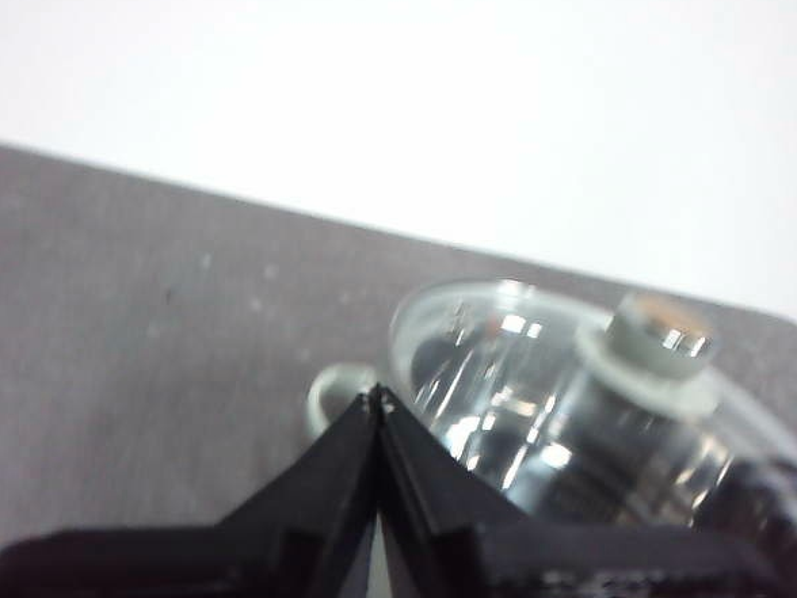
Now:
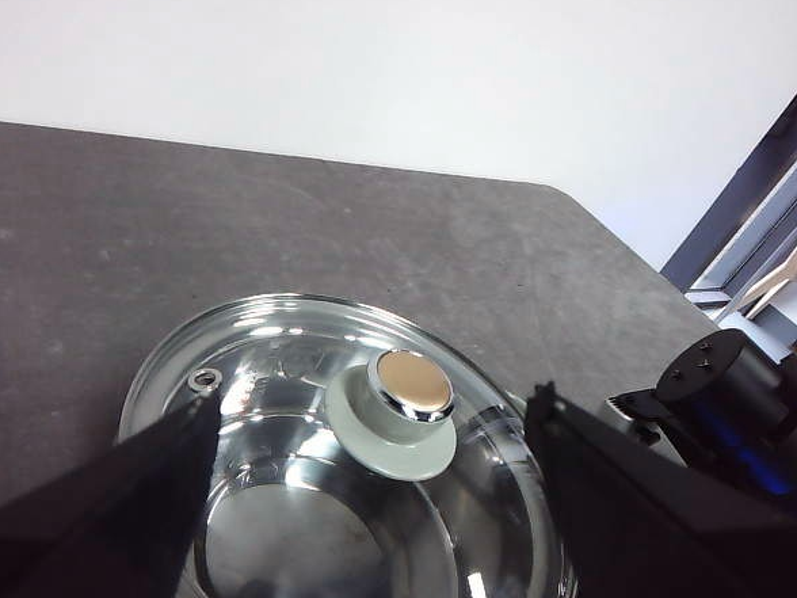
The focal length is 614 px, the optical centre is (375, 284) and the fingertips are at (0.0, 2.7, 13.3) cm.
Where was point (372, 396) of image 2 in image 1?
[631, 335]
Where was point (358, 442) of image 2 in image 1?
[617, 371]
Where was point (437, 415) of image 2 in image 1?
[698, 350]
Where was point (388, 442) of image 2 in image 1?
[647, 377]
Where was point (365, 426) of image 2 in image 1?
[624, 360]
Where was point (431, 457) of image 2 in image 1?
[692, 397]
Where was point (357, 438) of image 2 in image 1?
[616, 368]
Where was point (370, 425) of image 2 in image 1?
[630, 358]
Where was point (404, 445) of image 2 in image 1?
[665, 378]
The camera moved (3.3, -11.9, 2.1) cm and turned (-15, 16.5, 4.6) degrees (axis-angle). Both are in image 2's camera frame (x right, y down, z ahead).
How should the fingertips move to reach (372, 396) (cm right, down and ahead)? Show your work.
In image 1: (631, 335)
Lens distortion: small
Without the rotation = (631, 335) rotated by (15, -16.5, -4.6) degrees = (439, 161)
Shift in y = 161 - 396 = -235 px
Pixels from centre = 161 - 284 = -123 px
Depth = (focal length * move down - pixels from centre * move ahead) / shift = (614 * (-11.9) - (-123) * 2.1) / (-235) = (-7306.6 - (-258.3)) / (-235) = -7048.3 / (-235) = 30.0 cm
Right of the camera = (x - centre x) * depth / focal length = (372 - 375) * 30.0 / 614 = -0.1 cm
Down from the camera = (y - centre y) * depth / focal length = (396 - 284) * 30.0 / 614 = 5.5 cm
From the fingertips = (right, down, depth) - fingertips = (-0.1, 5.5, 30.0) - (0.0, 2.7, 13.3) = (-0.1, 2.8, 16.7) cm
Would closing now pinch that exact spot? no
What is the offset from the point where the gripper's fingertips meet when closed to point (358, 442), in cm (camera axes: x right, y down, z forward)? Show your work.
In image 1: (617, 371)
Lens distortion: small
Without the rotation = (617, 371) rotated by (15, -16.5, -4.6) degrees = (428, 196)
Shift in y = 196 - 442 = -246 px
Pixels from centre = 196 - 284 = -88 px
Depth = (focal length * move down - pixels from centre * move ahead) / shift = (614 * (-11.9) - (-88) * 2.1) / (-246) = (-7306.6 - (-184.8)) / (-246) = -7121.8 / (-246) = 29.0 cm
Right of the camera = (x - centre x) * depth / focal length = (358 - 375) * 29.0 / 614 = -0.8 cm
Down from the camera = (y - centre y) * depth / focal length = (442 - 284) * 29.0 / 614 = 7.5 cm
From the fingertips = (right, down, depth) - fingertips = (-0.8, 7.5, 29.0) - (0.0, 2.7, 13.3) = (-0.8, 4.8, 15.7) cm
Would closing now pinch that exact spot? no
